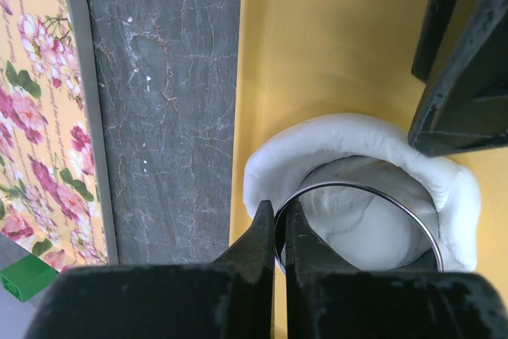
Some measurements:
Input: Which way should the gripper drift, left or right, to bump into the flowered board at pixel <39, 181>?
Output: left
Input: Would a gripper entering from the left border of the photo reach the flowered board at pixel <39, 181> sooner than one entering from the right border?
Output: yes
